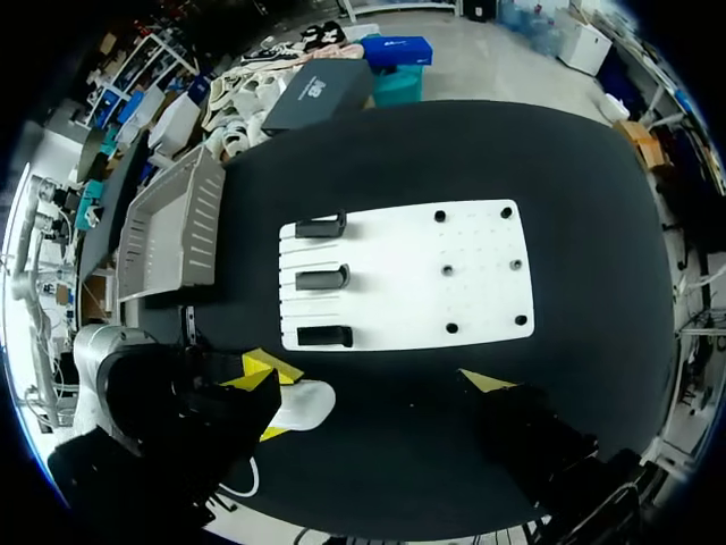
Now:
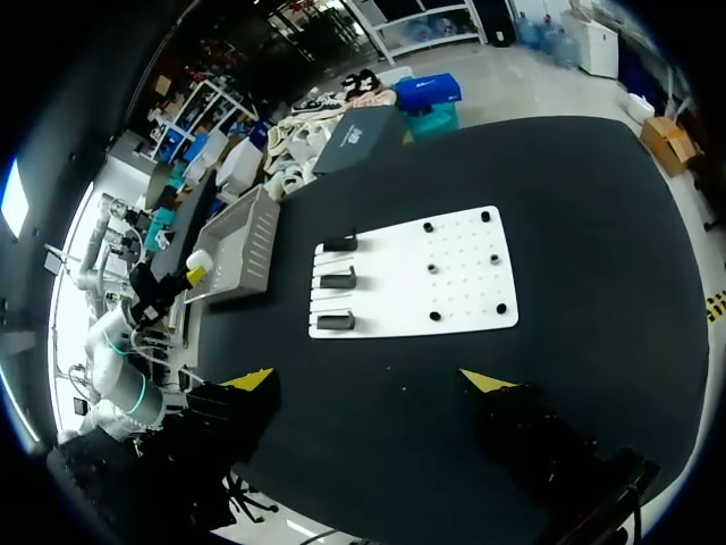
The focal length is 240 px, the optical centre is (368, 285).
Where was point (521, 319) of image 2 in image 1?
[537, 329]
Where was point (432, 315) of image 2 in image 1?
[449, 326]
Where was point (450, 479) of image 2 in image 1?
[463, 479]
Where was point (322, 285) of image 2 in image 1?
[299, 286]
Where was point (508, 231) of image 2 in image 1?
[528, 232]
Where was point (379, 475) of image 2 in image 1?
[389, 486]
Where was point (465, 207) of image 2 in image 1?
[480, 197]
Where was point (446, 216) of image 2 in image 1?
[458, 204]
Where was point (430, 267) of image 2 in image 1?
[446, 268]
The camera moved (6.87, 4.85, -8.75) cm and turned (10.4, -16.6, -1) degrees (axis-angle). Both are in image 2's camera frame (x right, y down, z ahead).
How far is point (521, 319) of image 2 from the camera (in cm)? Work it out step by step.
Match in image 1: (537, 329)
Lens distortion: too large to triangulate
Depth by eye ≈ 23.5 cm
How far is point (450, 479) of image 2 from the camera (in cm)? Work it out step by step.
Match in image 1: (463, 479)
Lens distortion: too large to triangulate
Depth by eye ≈ 21.5 cm
